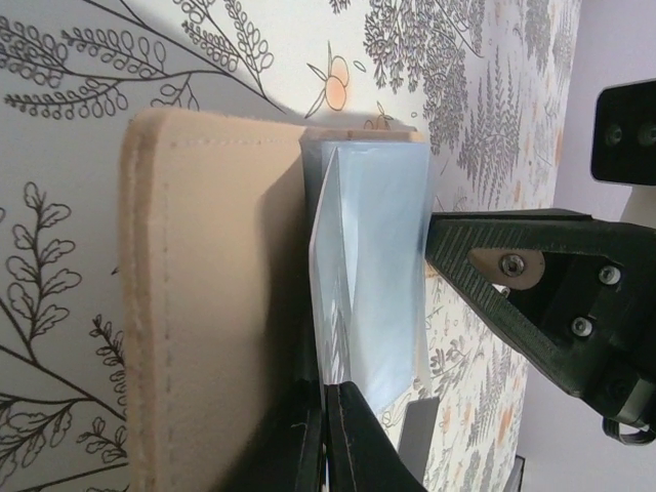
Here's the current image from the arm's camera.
camera depth of the open card holder at column 210, row 288 ... 76 millimeters.
camera-to-point column 361, row 100 distance ... 137 millimeters.
straight-line distance point column 424, row 206 to the open card holder at column 210, row 288 ... 108 millimeters.
depth of point column 192, row 211 ... 71 millimeters.
more remote of point column 473, row 55 and point column 250, row 314 ... Point column 473, row 55.
measured depth of point column 424, row 206 ... 165 millimeters.
